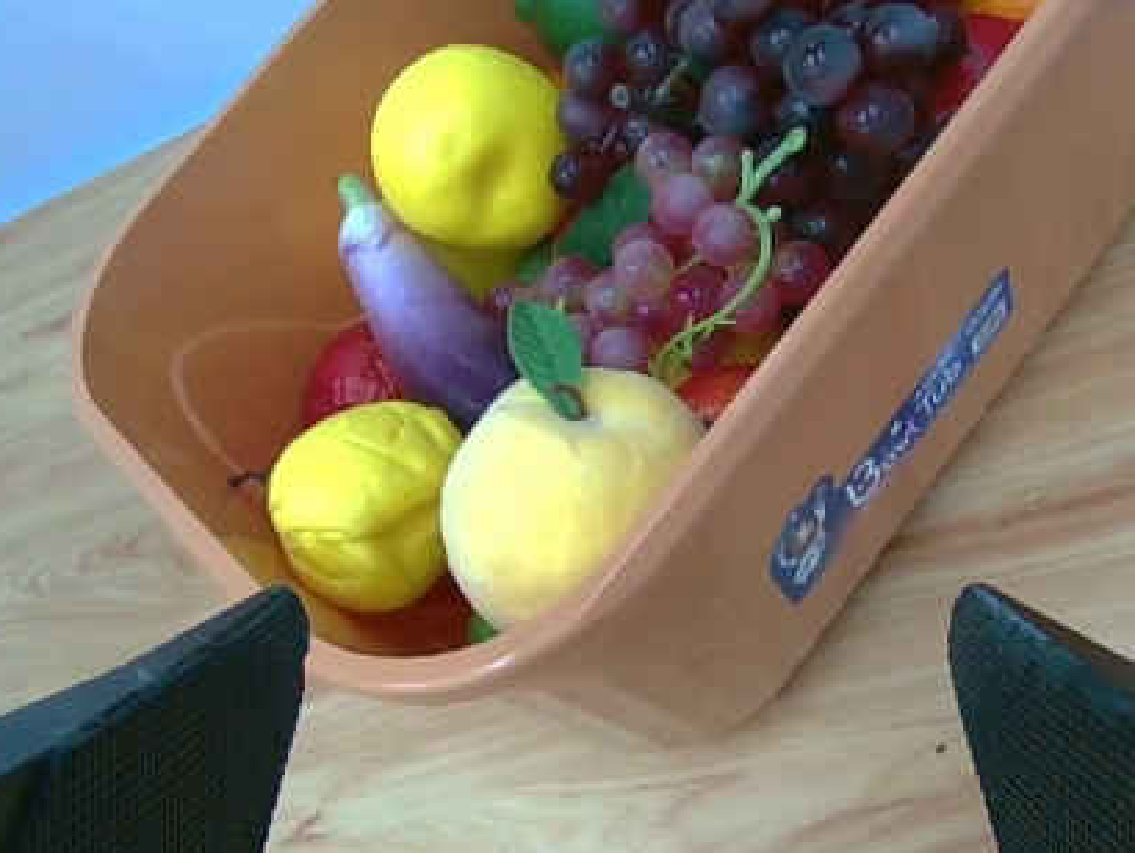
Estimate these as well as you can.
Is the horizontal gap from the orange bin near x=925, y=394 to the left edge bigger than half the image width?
yes
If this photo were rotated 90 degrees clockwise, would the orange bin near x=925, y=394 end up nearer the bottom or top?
bottom
